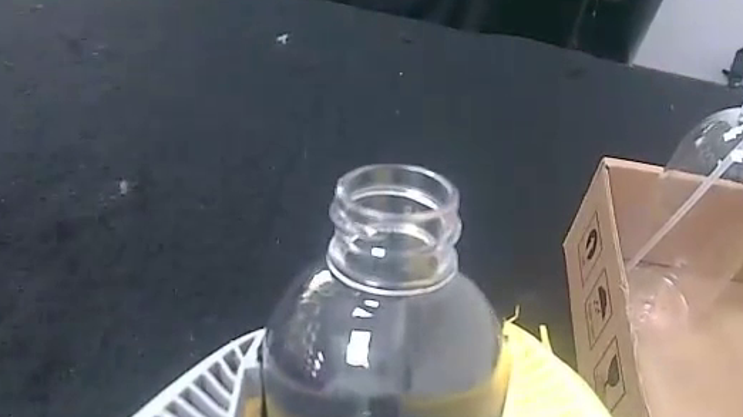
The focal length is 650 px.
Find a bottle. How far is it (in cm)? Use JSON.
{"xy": [382, 342], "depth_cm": 10.2}
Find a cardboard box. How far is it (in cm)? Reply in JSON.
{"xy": [726, 409], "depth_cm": 25.5}
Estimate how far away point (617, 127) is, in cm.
38.0
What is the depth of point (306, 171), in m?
0.322
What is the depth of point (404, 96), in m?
0.376
